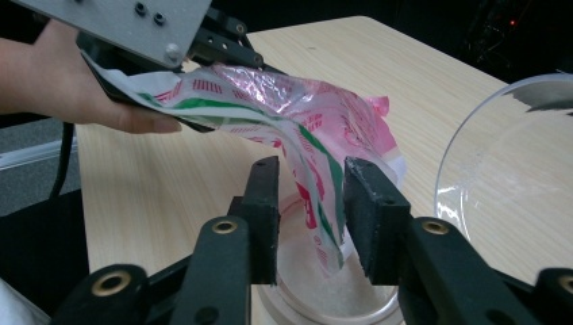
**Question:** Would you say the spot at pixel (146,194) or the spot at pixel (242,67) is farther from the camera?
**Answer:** spot at pixel (146,194)

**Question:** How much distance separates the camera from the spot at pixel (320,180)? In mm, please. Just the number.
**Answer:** 112

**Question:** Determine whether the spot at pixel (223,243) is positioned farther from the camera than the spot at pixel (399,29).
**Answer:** no

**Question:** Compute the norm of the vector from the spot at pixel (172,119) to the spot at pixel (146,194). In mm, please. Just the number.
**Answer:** 122

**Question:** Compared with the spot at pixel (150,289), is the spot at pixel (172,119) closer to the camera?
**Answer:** no

